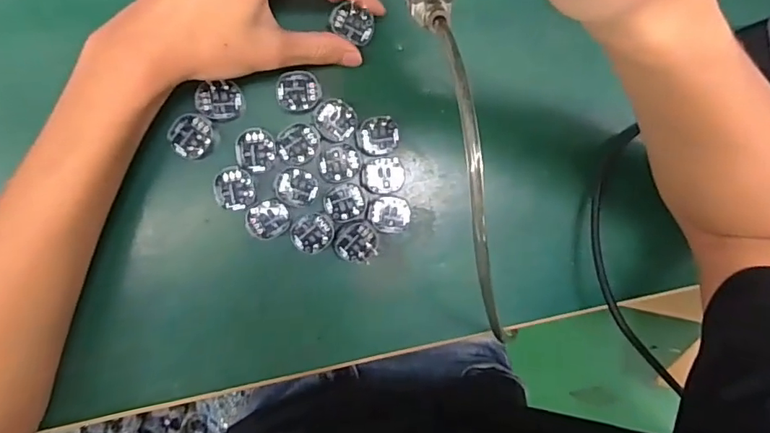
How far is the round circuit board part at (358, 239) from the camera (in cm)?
33.5
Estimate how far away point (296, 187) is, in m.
0.328
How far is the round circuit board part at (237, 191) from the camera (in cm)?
32.4
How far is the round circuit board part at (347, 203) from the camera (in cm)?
33.4
